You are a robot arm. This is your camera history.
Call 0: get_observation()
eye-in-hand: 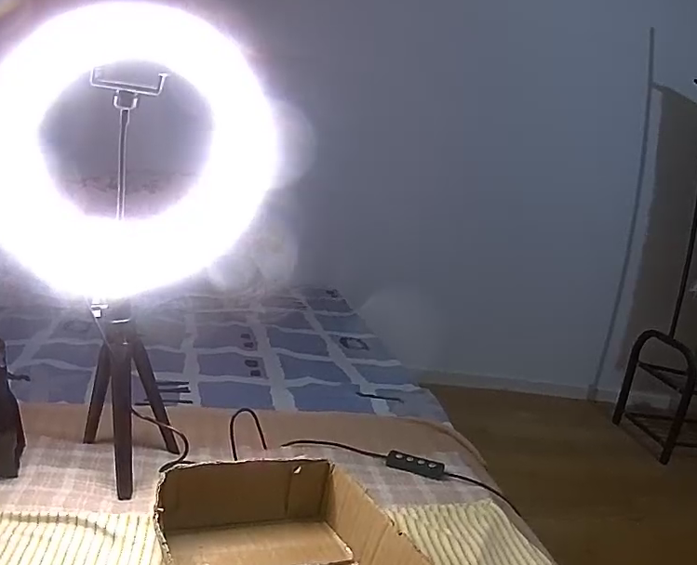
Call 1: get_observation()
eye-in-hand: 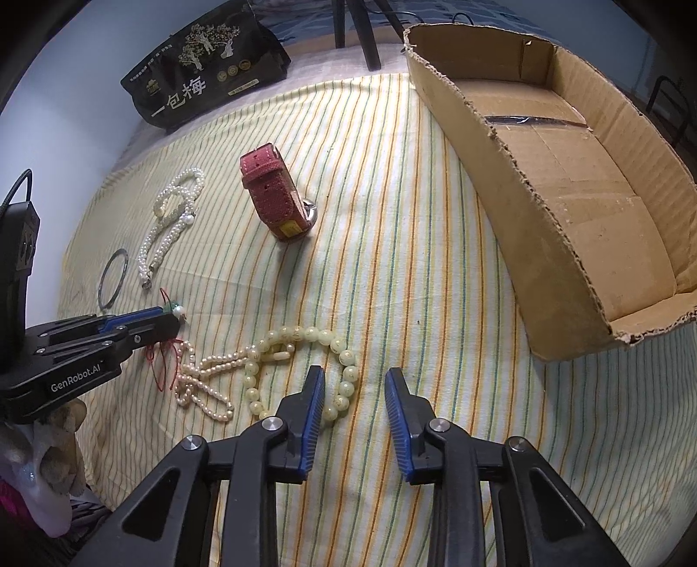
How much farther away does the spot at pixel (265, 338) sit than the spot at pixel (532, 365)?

It's 0.030 meters deeper.

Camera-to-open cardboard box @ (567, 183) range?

It's roughly 0.122 meters from the lens.

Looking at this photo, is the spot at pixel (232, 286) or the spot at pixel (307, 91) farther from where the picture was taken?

My answer is the spot at pixel (307, 91).

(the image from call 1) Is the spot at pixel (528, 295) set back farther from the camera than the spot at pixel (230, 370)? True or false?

False.

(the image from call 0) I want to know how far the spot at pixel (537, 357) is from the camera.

About 2.155 meters.

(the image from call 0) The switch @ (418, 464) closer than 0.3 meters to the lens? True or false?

False.

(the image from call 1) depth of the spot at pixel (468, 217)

Approximately 0.136 meters.

